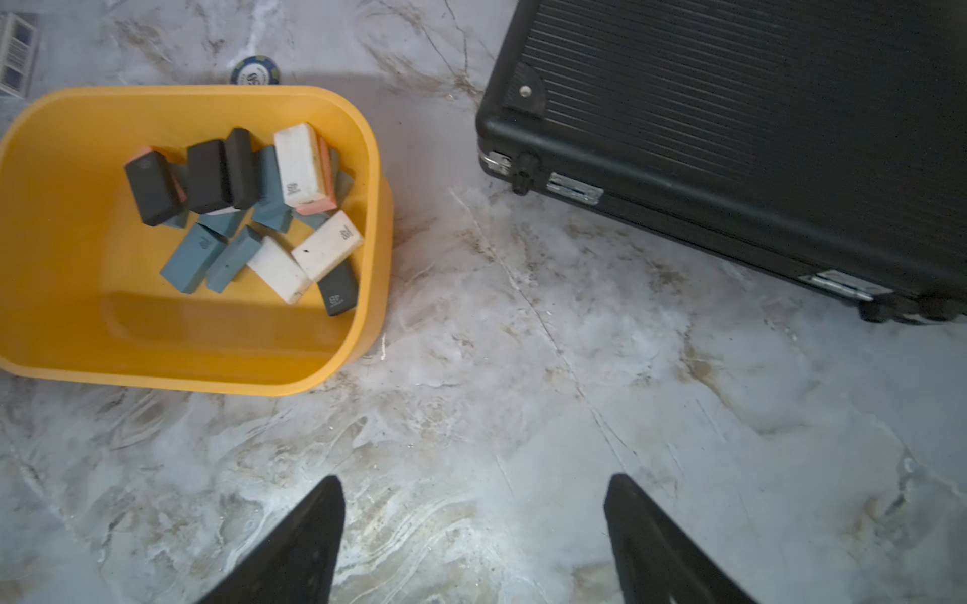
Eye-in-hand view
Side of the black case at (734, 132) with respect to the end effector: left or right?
Should be right.

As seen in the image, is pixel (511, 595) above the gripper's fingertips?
No.

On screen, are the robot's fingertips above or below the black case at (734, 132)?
The robot's fingertips appear below the black case at (734, 132) in the picture.

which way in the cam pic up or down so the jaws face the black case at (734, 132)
The gripper should go up.

